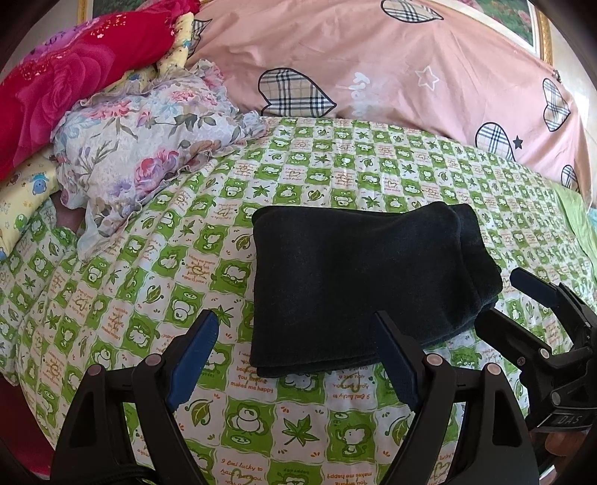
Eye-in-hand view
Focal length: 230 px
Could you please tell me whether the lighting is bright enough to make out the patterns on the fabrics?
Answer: Yes, the lighting is bright enough for the fabric patterns to be seen clearly.
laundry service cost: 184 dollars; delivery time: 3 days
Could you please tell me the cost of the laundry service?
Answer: 184 dollars
How far into the scene is the green checked sheet located at <157, 261>, counting from the camera? Use cm. Leave out the unit.
Answer: 24.1
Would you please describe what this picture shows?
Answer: A folded black cloth item lies on a green and white checked sheet with cartoon prints, with floral and pink fabrics behind it and black gripper jaws in the foreground.
Distance, the green checked sheet located at <157, 261> to the black pants located at <358, 284>? Use cm. Leave out the unit.
Answer: 22.4
